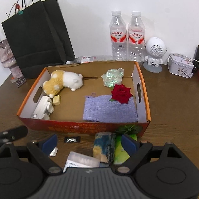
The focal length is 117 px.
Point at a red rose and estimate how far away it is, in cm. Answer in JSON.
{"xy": [122, 93], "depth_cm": 30.5}
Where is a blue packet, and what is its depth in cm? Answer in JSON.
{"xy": [103, 145], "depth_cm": 23.2}
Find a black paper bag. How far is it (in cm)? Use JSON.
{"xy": [37, 36], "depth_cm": 34.0}
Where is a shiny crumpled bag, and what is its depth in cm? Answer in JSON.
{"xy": [112, 79], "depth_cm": 33.4}
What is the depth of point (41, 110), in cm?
32.5
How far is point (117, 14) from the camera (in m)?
0.294
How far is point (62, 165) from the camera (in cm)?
24.7
